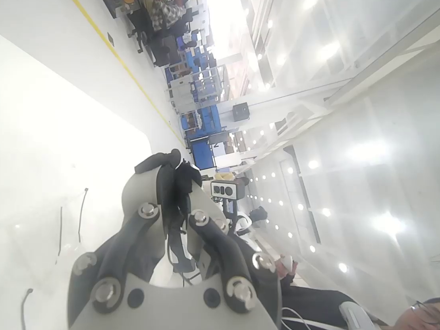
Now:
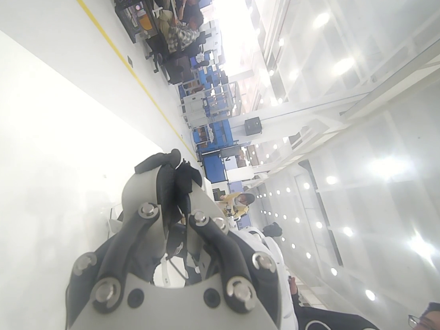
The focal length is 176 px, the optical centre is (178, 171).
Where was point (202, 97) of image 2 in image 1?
[190, 81]
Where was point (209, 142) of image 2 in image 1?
[197, 128]
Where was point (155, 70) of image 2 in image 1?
[139, 51]
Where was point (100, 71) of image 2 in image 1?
[76, 49]
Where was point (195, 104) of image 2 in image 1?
[183, 89]
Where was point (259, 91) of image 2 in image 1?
[247, 75]
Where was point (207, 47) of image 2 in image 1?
[195, 26]
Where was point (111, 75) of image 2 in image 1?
[90, 54]
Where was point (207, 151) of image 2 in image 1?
[195, 138]
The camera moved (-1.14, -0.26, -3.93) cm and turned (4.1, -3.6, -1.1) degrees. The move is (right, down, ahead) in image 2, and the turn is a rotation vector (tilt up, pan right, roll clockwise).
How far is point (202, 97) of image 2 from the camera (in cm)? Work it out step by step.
Same point in image 1: (190, 81)
Lens distortion: small
Without the rotation = (190, 81) rotated by (-4.1, 3.6, 1.1) degrees = (202, 96)
Disparity in y = 96 - 97 = -1 px, too small to triangulate
Depth by eye: about 568.6 cm
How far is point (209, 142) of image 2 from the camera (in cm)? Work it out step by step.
Same point in image 1: (197, 128)
Lens distortion: small
Without the rotation = (197, 128) rotated by (-4.1, 3.6, 1.1) degrees = (209, 141)
Disparity in y = 141 - 142 = -1 px, too small to triangulate
Depth by eye: about 615.5 cm
